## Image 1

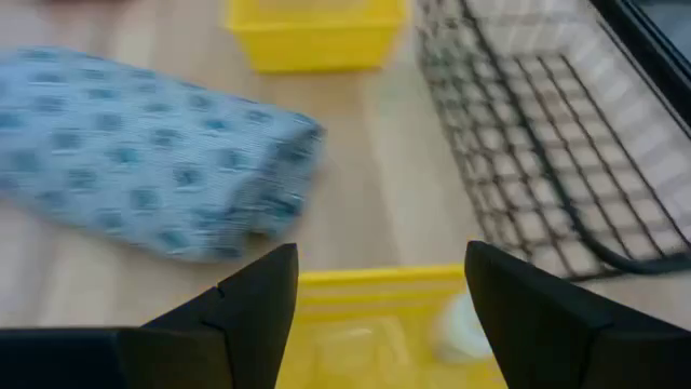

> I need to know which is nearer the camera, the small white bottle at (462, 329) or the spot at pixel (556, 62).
the small white bottle at (462, 329)
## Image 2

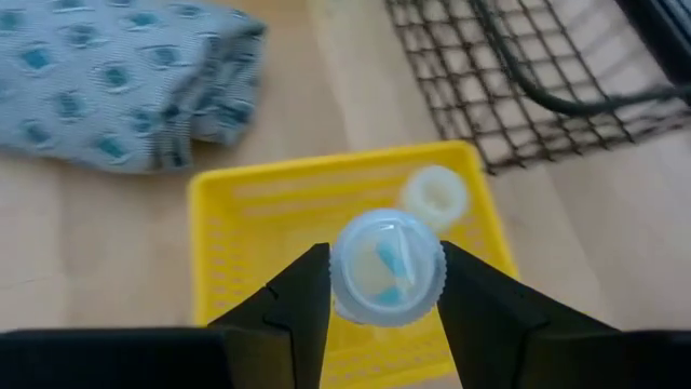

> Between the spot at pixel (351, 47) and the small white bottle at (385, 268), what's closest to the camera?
the small white bottle at (385, 268)
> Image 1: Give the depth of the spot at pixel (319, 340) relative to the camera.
216 mm
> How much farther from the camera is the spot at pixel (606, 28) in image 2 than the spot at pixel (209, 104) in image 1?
92 mm
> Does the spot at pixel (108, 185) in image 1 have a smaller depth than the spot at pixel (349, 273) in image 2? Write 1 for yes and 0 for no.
0
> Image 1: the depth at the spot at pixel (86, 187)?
209 mm
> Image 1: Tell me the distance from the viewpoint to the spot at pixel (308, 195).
271 mm
